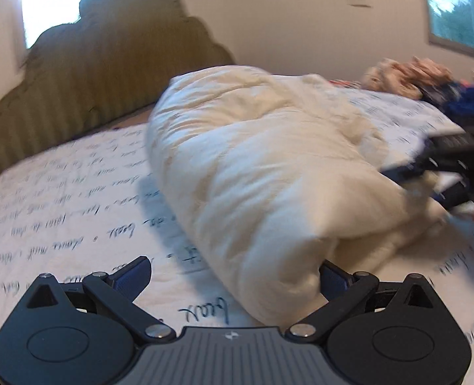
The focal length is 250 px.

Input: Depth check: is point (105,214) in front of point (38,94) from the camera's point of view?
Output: Yes.
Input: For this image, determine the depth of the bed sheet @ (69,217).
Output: About 11.5 inches.
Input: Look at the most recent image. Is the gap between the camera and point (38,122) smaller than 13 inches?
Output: No.
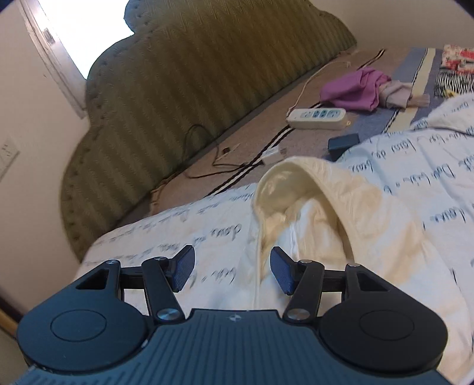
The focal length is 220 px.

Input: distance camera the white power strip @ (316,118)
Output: About 20.1 inches.
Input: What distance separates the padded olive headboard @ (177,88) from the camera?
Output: About 28.3 inches.
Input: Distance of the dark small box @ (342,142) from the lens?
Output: About 14.9 inches.
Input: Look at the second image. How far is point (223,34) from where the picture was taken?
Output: About 29.0 inches.
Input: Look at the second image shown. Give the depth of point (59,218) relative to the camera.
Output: About 25.1 inches.
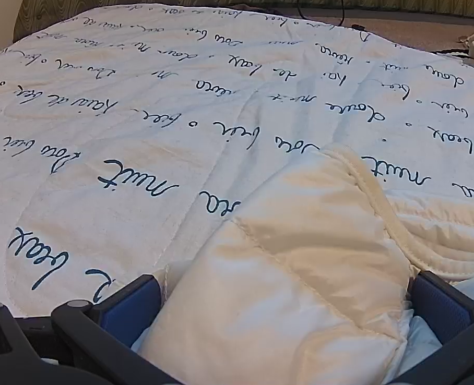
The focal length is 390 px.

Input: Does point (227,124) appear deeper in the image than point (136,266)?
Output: Yes.
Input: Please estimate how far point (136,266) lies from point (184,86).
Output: About 7.4 inches.
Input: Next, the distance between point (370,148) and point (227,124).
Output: About 3.7 inches.
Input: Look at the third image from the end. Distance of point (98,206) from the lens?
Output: About 12.3 inches.
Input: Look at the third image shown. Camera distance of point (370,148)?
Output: About 9.4 inches.
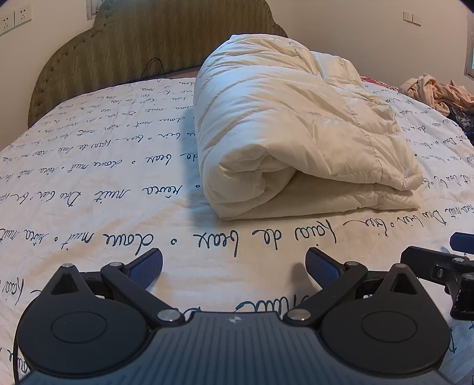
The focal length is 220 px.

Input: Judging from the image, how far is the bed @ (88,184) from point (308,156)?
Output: About 9.7 inches.
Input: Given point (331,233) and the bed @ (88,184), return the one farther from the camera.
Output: The bed @ (88,184).
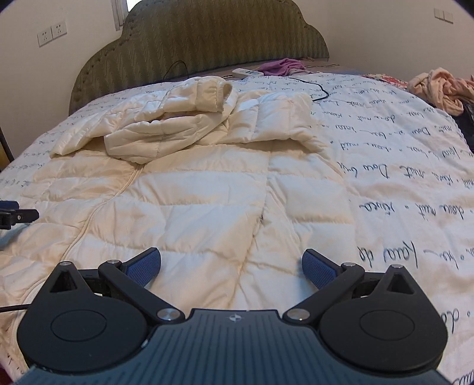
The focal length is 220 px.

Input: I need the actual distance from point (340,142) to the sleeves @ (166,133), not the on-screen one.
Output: About 10.0 inches.
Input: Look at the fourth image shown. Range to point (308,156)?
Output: About 5.9 inches.
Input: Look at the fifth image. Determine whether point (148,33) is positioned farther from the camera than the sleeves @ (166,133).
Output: Yes.
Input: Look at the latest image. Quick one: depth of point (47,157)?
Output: About 16.2 inches.
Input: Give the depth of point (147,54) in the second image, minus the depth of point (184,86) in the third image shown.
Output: 12.5 inches.
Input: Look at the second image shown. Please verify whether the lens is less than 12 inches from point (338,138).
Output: No.
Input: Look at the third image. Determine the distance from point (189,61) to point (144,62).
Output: About 1.7 inches.
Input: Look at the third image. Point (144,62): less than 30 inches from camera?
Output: Yes.
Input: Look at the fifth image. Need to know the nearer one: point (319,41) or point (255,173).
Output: Point (255,173).
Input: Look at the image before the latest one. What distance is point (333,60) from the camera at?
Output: About 11.0 inches.
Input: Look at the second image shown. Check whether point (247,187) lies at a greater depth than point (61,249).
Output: No.
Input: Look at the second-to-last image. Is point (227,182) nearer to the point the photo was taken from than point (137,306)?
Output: No.
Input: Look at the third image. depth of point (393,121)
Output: About 10.7 inches.
